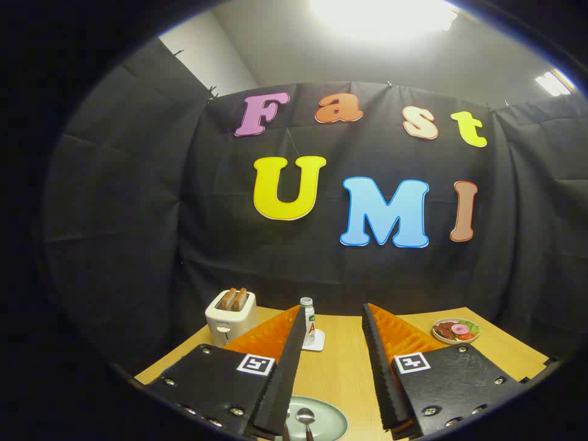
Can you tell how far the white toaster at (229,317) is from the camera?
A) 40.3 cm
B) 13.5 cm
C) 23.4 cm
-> A)
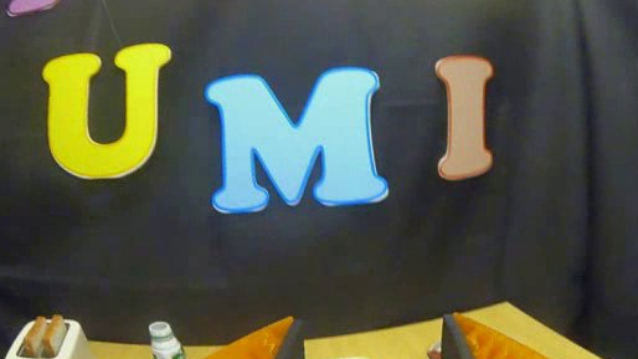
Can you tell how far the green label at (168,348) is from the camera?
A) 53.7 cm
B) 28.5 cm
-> A)
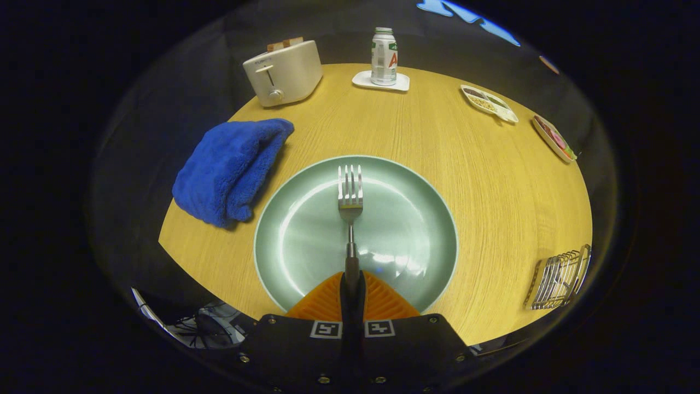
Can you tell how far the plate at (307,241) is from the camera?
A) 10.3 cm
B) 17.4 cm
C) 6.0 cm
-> B)
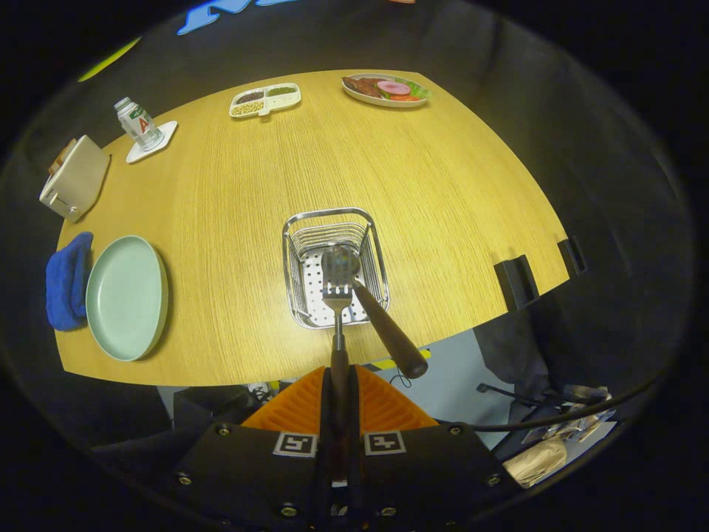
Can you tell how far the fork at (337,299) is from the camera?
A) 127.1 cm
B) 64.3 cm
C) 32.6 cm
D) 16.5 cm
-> D)
